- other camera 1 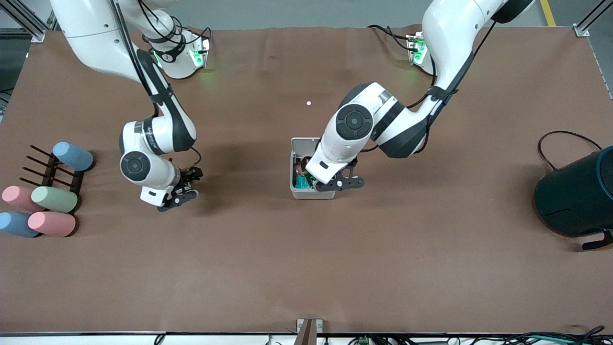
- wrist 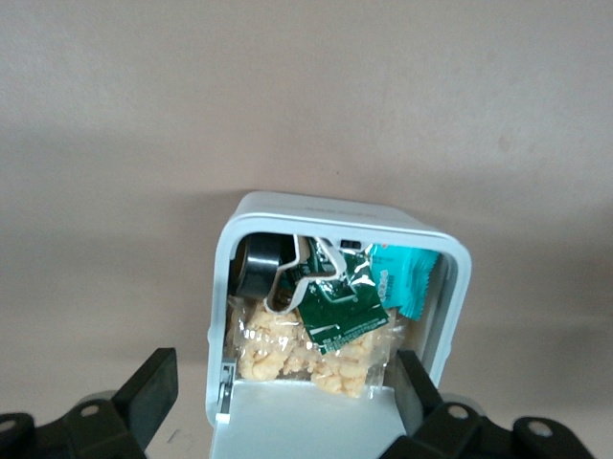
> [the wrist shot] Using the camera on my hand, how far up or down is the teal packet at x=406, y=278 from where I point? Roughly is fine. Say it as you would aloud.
Three centimetres up
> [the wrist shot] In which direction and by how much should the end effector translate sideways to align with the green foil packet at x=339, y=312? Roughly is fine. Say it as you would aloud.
Three centimetres right
